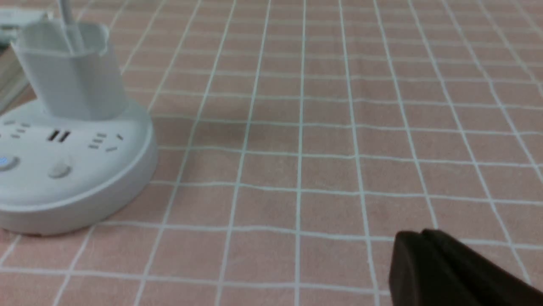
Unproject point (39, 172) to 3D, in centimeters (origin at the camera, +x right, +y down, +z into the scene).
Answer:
(-15.8, 1.1, 26.3)

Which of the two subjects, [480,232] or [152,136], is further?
[152,136]

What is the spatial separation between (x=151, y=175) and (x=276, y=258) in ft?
0.40

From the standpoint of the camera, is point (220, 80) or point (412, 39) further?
point (412, 39)

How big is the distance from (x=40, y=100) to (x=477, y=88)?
0.40 m

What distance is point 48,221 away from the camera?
0.25 m

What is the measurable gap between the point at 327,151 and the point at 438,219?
10.1 cm

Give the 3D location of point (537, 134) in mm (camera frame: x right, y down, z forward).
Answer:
(237, -20, 343)

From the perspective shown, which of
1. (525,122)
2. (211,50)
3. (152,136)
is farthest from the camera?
(211,50)

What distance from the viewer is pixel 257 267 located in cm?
24.7

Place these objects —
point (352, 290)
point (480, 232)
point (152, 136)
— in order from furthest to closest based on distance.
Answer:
point (152, 136) > point (480, 232) > point (352, 290)

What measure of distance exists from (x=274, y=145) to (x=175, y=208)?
0.326 feet

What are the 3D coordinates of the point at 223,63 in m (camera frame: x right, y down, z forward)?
(-0.053, -0.103, 0.425)

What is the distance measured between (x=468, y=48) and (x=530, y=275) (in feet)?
0.97

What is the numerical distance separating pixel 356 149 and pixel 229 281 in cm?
15.7

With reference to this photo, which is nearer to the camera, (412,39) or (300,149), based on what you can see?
(300,149)

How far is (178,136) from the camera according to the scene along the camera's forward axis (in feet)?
1.11

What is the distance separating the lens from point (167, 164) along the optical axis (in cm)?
31.4

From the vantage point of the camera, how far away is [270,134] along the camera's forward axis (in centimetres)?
34.2

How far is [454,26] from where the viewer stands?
1.599 feet

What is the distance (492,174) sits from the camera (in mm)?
308

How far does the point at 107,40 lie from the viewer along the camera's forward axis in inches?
11.07

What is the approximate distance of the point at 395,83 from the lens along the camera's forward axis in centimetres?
40.0
